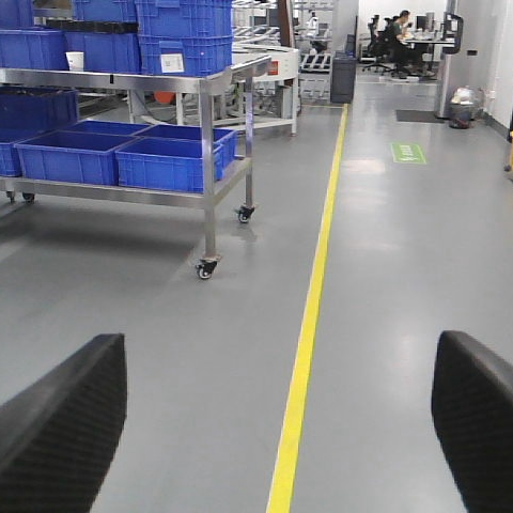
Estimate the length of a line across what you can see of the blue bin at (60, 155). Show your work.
Real size: about 44.5 cm
Opposite edges: (20, 153), (115, 160)
Size in pixels = sqrt((115 - 20)^2 + (160 - 153)^2) = 95 px
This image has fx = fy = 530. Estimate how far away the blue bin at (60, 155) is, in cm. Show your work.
Depth = focal length * real size / size in pixels = 530 * 44.5 / 95 = 248.3 cm
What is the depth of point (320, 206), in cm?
337.6
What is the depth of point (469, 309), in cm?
225.9
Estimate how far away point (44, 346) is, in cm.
191.9
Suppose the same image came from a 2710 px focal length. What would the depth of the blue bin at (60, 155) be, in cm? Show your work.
Depth = focal length * real size / size in pixels = 2710 * 44.5 / 95 = 1269.4 cm
